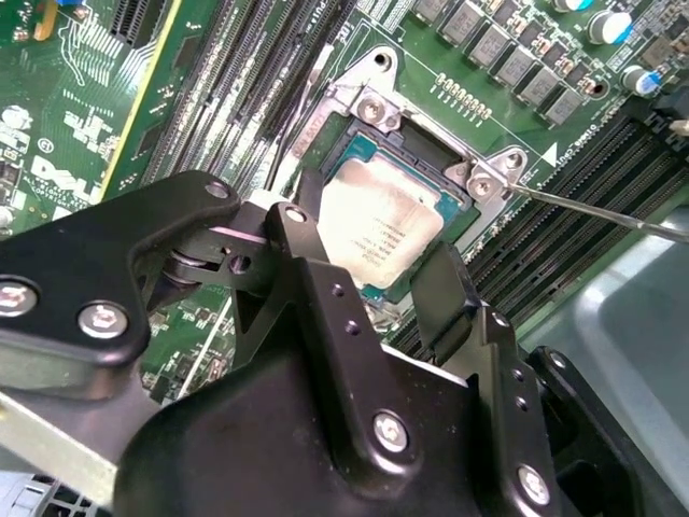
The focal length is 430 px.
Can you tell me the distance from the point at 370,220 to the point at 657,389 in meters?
0.11

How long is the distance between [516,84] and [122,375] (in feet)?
0.44

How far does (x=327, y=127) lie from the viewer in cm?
14.3

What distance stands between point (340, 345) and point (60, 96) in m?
0.13

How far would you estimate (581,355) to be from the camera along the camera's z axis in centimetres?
16.3

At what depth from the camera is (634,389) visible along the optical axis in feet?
0.46

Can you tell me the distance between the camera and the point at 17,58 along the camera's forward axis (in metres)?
0.13

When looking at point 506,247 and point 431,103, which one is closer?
point 431,103

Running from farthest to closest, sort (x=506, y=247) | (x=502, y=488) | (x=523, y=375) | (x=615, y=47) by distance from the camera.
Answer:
(x=506, y=247) > (x=615, y=47) > (x=523, y=375) > (x=502, y=488)

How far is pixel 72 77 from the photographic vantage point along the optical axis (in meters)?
0.14

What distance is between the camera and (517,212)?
0.517 feet

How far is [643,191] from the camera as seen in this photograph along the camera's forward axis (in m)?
0.15

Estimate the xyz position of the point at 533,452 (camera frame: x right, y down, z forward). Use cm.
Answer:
(3.4, 3.5, 7.5)

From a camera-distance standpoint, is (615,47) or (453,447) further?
(615,47)

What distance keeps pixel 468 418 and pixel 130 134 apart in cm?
11.0

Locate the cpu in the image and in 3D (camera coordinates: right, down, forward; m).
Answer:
[377, 231], at (0.012, -0.009, 0.155)

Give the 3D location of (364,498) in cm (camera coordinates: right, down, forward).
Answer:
(0.3, 3.4, 6.0)

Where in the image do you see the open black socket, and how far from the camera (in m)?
(346, 139), 0.143 m

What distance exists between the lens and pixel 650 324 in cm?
14.8
